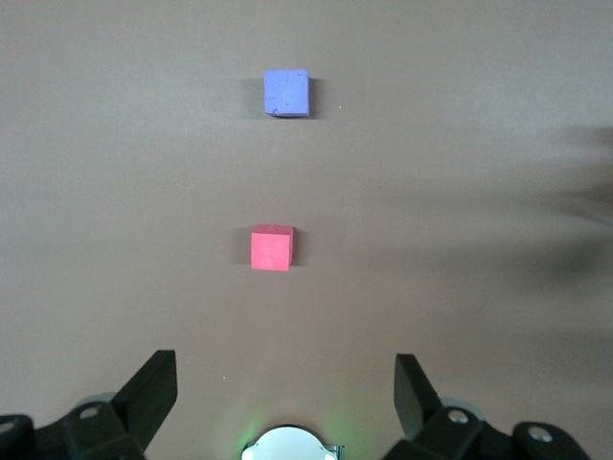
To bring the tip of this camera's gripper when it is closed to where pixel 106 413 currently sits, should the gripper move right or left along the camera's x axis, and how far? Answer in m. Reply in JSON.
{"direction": "left", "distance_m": 0.047}

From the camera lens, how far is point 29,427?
98mm

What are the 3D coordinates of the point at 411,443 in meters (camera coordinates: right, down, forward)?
(0.024, 0.050, 0.088)

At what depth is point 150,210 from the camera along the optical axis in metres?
0.628

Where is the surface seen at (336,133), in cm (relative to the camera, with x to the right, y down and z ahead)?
(4.3, -15.9, 58.9)

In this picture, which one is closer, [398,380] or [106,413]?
[106,413]

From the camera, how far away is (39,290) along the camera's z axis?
67.0cm

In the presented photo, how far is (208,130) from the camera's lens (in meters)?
0.595

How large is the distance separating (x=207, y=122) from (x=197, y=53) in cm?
10.3

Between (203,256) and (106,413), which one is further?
(203,256)

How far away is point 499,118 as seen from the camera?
0.575 meters

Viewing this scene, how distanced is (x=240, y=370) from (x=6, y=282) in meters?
0.454

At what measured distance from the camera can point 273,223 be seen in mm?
627

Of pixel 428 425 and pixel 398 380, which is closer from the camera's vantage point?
pixel 428 425

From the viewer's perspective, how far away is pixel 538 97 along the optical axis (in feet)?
1.856

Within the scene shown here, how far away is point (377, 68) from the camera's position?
0.564 metres

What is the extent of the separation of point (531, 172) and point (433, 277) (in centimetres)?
22.9

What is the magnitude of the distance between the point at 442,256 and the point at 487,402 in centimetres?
30.4

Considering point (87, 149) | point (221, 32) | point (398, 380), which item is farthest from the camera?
point (87, 149)

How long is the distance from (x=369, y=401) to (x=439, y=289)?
0.828ft

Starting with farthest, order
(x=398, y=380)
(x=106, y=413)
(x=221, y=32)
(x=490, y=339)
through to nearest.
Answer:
(x=490, y=339) > (x=221, y=32) > (x=398, y=380) > (x=106, y=413)

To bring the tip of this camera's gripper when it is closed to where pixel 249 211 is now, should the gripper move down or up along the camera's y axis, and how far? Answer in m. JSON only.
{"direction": "up", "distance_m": 0.100}

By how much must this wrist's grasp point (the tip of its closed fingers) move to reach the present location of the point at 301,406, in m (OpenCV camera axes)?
(-0.006, 0.268, 0.544)

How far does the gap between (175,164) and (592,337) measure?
784mm

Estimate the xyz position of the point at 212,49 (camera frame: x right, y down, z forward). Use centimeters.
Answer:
(-14.9, -28.3, 56.6)

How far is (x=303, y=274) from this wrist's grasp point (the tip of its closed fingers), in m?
0.482

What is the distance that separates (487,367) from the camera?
67.4 cm
